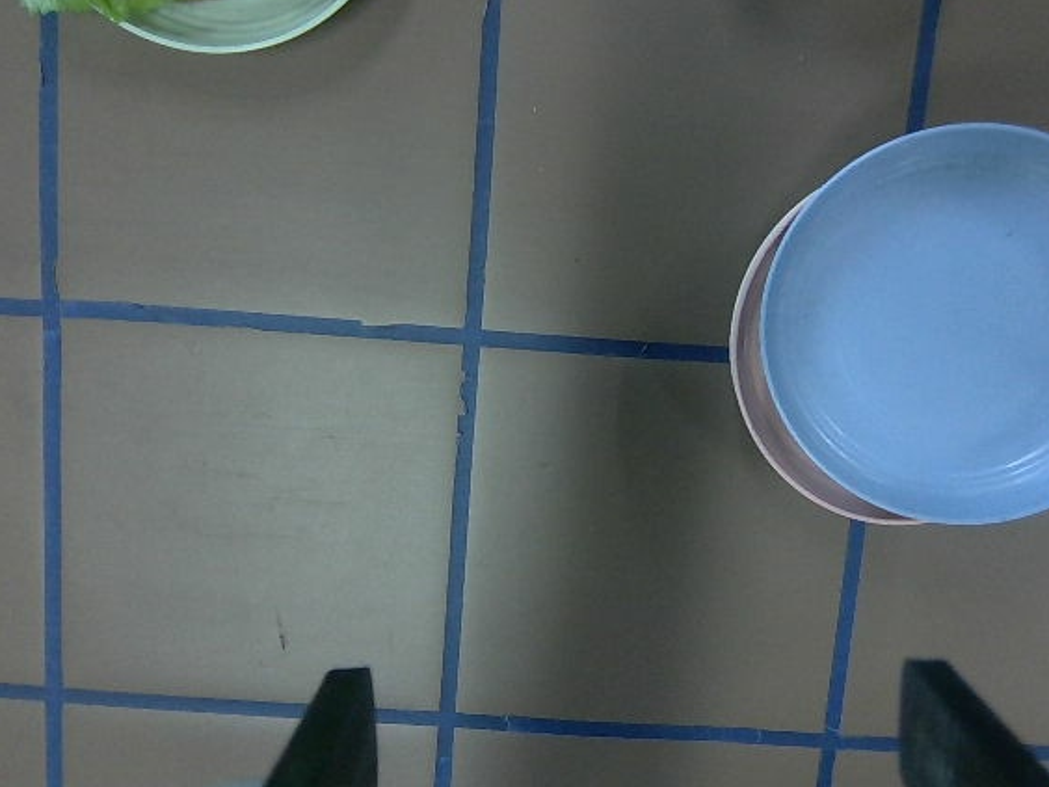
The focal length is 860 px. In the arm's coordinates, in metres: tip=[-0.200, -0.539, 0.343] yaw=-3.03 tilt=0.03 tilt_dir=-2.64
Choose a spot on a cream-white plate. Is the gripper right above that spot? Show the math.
Cream-white plate: at (276, 12)
Where the gripper would land: (573, 411)
Error right in the picture ≈ -0.157 m
Error up in the picture ≈ 0.225 m
Picture right, in the arm's axes = (cos(yaw), sin(yaw)) = (cos(-3.03), sin(-3.03)) = (-0.994, -0.111)
Picture up, in the arm's axes = (-sin(yaw), cos(yaw)) = (0.111, -0.994)
Move = error right × picture right + error up × picture up = -0.157 × (-0.994, -0.111) + 0.225 × (0.111, -0.994) = (0.181, -0.206) m
Goal = tip + move = (-0.200, -0.539) + (0.181, -0.206) = (-0.019, -0.745) m
Distance to move = √(0.181² + (-0.206)²) = 0.274 m
Lined up (within 0.02 m)? 0.274 ≥ 0.02, so no
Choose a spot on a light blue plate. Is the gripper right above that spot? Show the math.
Light blue plate: at (958, 300)
Where the gripper would land: (573, 411)
Error right in the picture ≈ 0.207 m
Error up in the picture ≈ 0.061 m
Picture right, in the arm's axes = (cos(yaw), sin(yaw)) = (cos(-3.03), sin(-3.03)) = (-0.994, -0.111)
Picture up, in the arm's axes = (-sin(yaw), cos(yaw)) = (0.111, -0.994)
Move = error right × picture right + error up × picture up = 0.207 × (-0.994, -0.111) + 0.061 × (0.111, -0.994) = (-0.199, -0.084) m
Goal = tip + move = (-0.200, -0.539) + (-0.199, -0.084) = (-0.399, -0.623) m
Distance to move = √((-0.199)² + (-0.084)²) = 0.216 m
Lined up (within 0.02 m)? 0.216 ≥ 0.02, so no
